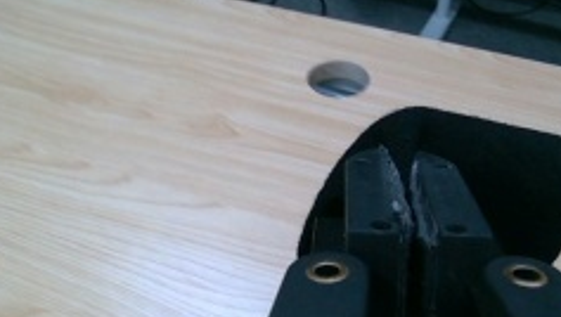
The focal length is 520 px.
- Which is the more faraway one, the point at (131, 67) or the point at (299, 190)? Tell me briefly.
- The point at (131, 67).
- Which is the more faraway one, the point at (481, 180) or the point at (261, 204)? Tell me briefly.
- The point at (261, 204).
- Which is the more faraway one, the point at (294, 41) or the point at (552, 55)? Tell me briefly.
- The point at (552, 55).
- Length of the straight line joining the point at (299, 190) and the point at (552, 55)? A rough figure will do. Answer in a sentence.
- It's about 145 cm.
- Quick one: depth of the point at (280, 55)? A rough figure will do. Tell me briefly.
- Roughly 44 cm from the viewpoint.
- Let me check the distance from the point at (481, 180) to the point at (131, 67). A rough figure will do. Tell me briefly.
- Estimated: 37 cm.
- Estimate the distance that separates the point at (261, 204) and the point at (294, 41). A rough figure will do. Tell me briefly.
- Approximately 19 cm.
